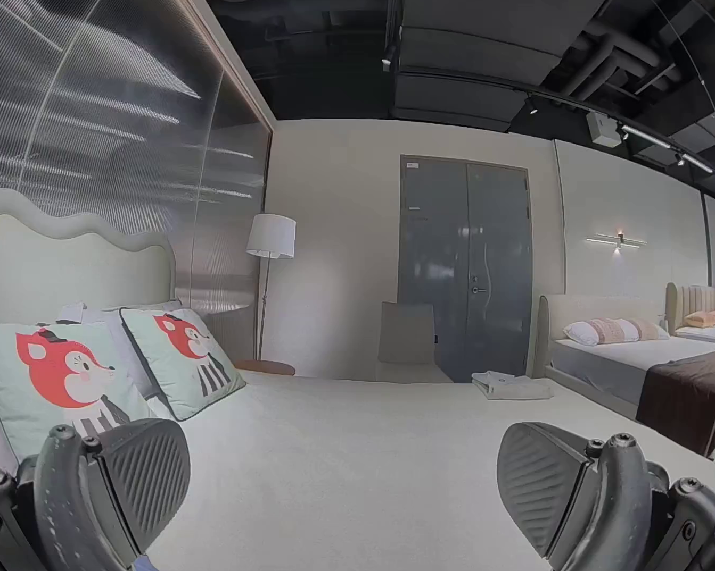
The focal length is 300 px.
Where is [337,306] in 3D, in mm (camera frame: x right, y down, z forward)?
(-194, 203, 2901)

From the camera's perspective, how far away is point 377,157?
9.634ft

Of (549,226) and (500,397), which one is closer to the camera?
(500,397)

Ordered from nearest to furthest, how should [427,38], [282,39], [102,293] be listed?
[102,293] < [427,38] < [282,39]

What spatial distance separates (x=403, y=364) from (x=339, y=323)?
1.077m

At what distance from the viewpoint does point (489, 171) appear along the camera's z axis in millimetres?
2894

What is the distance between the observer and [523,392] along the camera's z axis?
1059 millimetres

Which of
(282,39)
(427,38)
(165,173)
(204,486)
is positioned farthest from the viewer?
(282,39)

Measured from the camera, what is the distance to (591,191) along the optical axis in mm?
2819

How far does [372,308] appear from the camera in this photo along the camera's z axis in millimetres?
2901

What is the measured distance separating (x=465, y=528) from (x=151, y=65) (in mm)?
2082

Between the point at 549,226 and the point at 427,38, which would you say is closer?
the point at 427,38

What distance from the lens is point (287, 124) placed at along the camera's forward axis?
2990 millimetres

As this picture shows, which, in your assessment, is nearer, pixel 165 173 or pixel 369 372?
pixel 165 173

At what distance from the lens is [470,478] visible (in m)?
0.566

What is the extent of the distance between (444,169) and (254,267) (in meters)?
2.154

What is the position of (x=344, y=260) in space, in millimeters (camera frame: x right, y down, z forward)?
(-123, -245, 2917)

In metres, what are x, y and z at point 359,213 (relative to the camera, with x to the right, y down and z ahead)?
(0.023, -0.706, 2.929)

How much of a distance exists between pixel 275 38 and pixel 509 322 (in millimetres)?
4071

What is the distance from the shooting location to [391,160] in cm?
293.0

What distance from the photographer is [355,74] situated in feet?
9.742

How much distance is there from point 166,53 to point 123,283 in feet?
4.199

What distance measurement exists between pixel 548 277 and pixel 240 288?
309.0 centimetres
